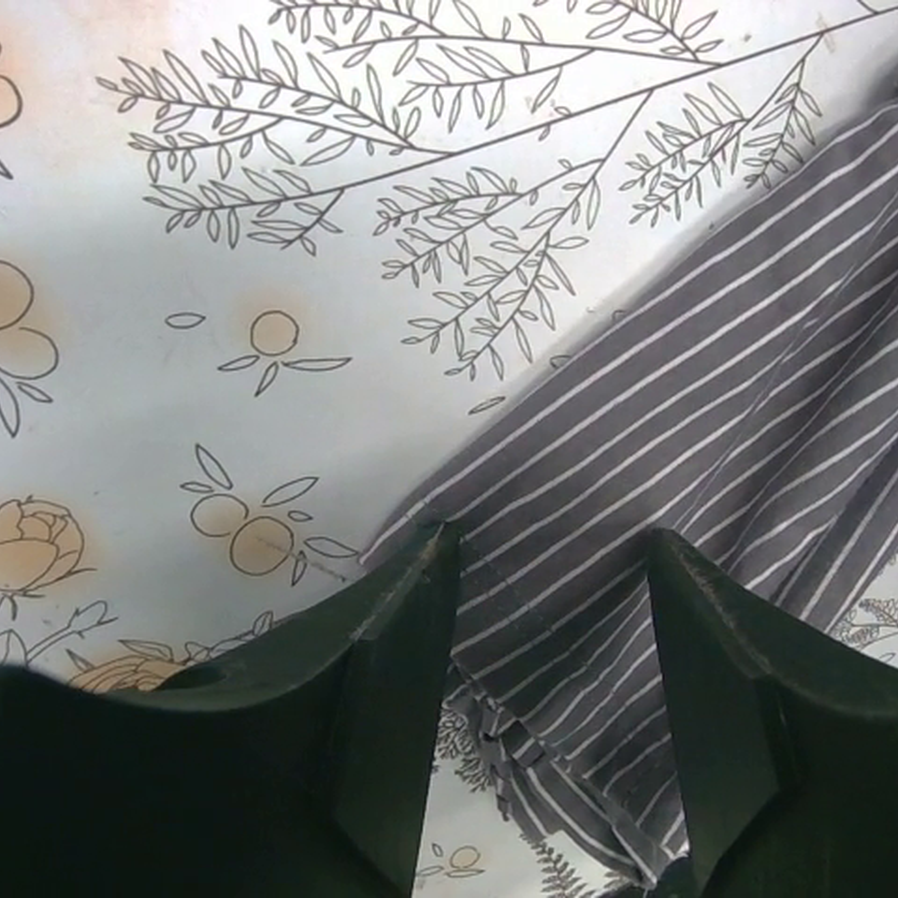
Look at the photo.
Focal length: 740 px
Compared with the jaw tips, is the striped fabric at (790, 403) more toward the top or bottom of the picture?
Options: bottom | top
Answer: top
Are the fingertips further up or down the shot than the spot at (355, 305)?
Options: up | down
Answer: down
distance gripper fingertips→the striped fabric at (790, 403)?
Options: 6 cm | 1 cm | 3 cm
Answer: 6 cm
